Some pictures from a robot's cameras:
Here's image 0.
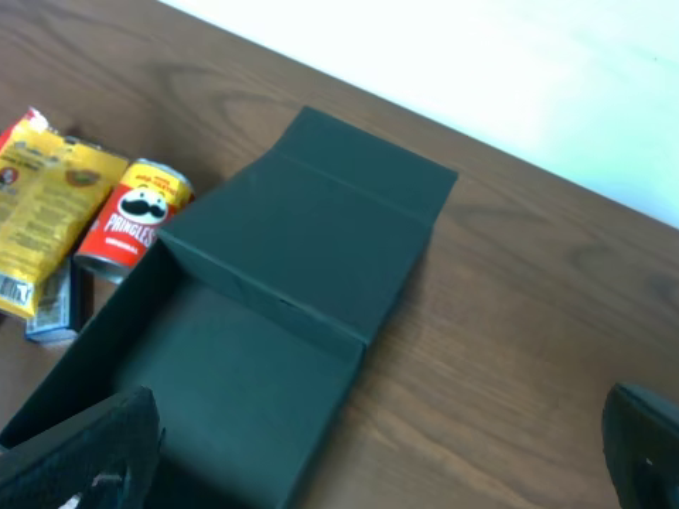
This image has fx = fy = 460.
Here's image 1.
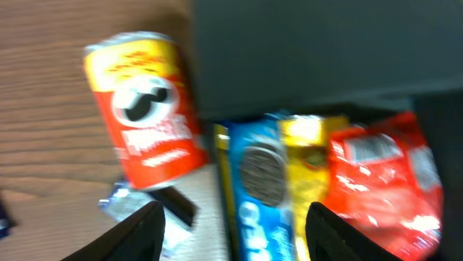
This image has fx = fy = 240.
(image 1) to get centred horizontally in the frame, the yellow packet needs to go left.
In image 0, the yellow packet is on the left.
